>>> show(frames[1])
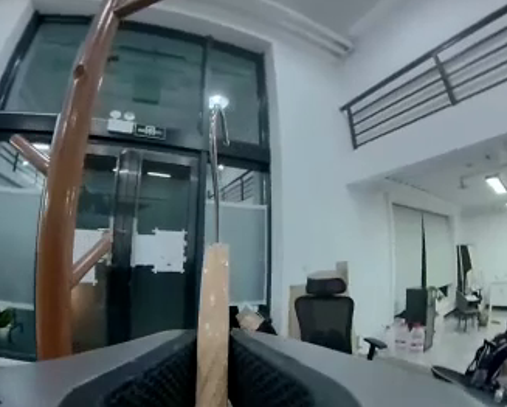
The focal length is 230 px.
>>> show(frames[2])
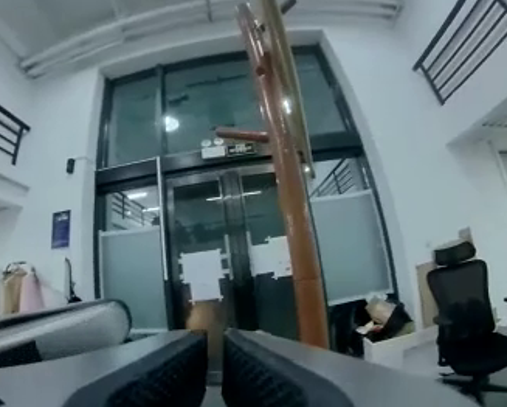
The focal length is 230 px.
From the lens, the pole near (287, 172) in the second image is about 31 centimeters away.
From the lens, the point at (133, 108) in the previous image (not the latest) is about 273 centimeters away.
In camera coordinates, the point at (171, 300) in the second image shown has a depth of 252 centimeters.
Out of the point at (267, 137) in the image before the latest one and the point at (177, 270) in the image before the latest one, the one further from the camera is the point at (267, 137) in the image before the latest one.
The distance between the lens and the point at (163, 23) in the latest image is 305 centimeters.
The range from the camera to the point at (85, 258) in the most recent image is 241 centimeters.
